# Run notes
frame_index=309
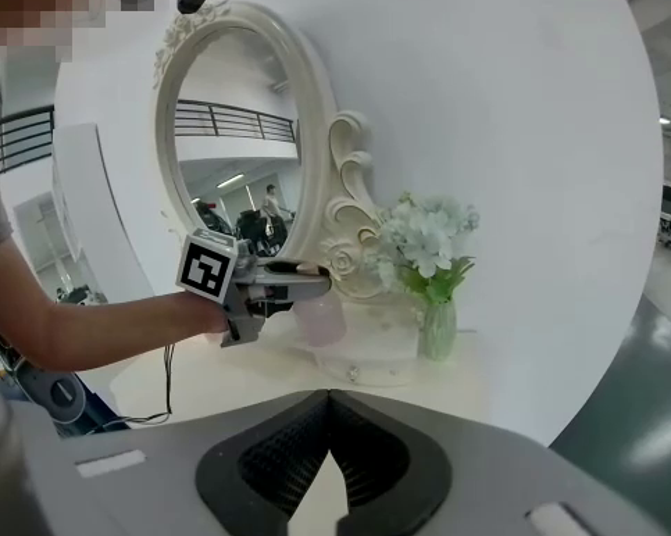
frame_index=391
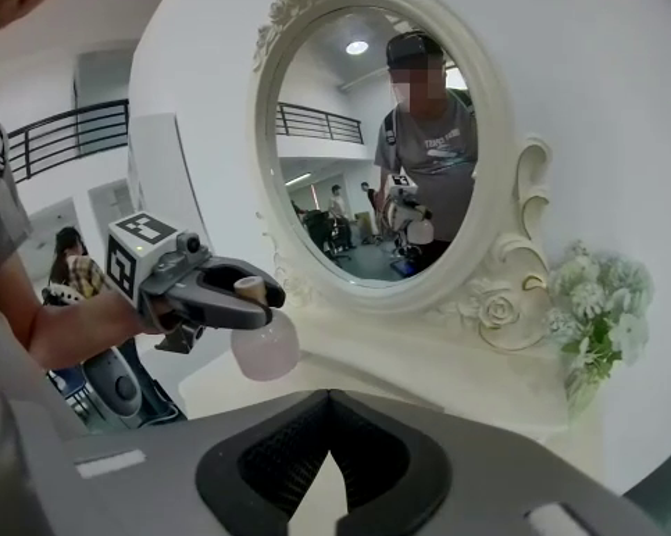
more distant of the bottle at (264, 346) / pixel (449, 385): pixel (449, 385)
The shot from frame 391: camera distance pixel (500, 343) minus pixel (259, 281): 3 inches
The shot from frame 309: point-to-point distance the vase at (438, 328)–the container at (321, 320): 7 inches
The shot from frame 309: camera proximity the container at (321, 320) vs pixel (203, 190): the container at (321, 320)
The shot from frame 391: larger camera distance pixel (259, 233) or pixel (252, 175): pixel (259, 233)
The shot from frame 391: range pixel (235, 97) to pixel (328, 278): 23 inches
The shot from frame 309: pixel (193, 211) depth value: 22 inches
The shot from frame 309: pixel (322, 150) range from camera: 12 inches
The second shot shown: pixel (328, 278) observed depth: 21 inches
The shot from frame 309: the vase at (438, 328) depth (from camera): 12 inches
